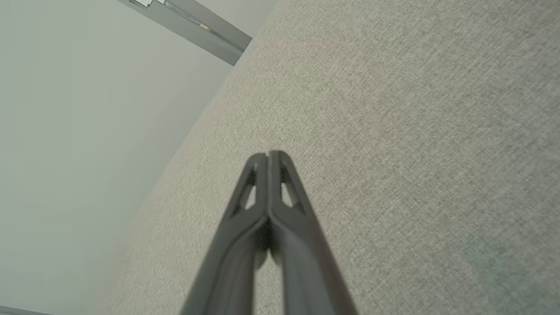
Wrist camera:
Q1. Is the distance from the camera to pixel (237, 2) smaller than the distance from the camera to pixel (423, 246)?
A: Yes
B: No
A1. B: No

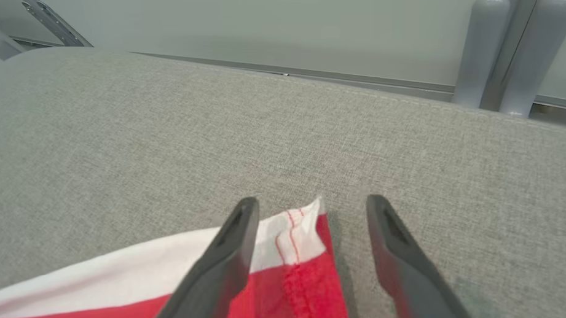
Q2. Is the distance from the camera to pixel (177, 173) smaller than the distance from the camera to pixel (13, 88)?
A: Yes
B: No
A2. A: Yes

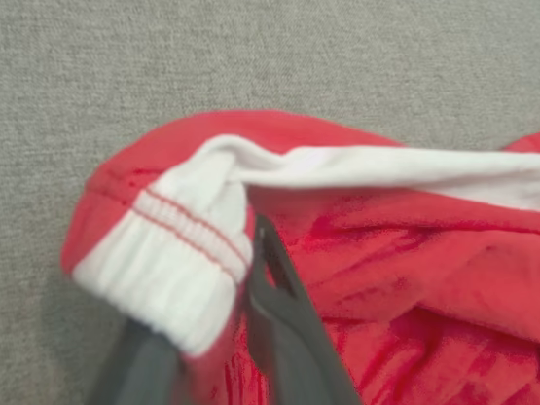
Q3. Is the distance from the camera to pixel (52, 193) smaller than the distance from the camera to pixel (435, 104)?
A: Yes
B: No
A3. A: Yes

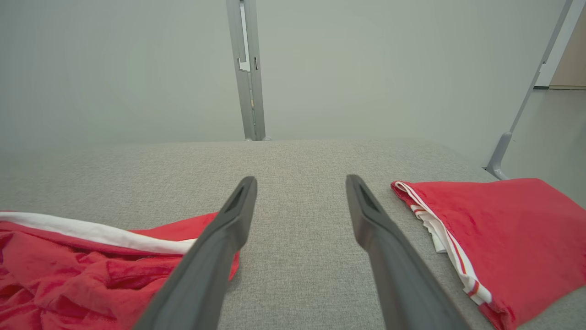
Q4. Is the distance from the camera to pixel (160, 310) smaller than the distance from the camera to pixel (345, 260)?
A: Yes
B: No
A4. A: Yes

